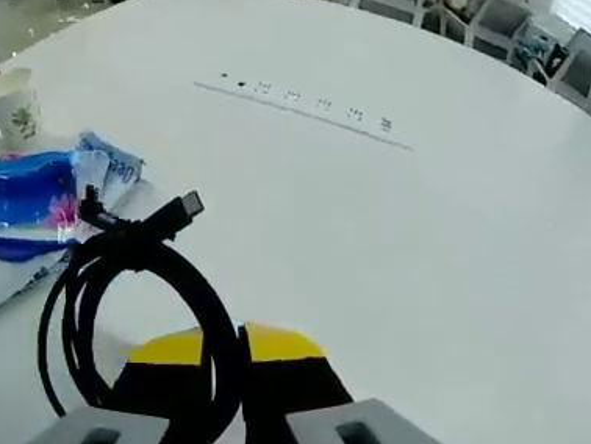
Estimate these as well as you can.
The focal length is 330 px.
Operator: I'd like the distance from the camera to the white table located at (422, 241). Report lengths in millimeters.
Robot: About 288 mm from the camera.
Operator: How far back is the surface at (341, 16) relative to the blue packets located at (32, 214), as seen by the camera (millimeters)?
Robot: 490 mm behind.
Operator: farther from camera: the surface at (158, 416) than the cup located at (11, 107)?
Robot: no
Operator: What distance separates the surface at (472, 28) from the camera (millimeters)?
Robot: 1687 mm, roughly.
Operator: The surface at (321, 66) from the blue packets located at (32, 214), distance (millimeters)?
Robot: Best guess: 450 mm.
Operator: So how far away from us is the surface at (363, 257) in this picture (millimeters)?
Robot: The camera is 268 mm from the surface at (363, 257).
